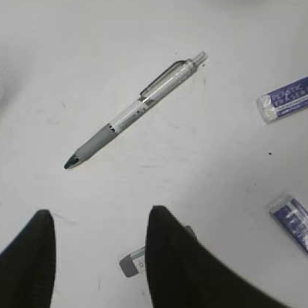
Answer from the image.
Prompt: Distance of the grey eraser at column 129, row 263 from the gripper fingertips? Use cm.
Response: 18.1

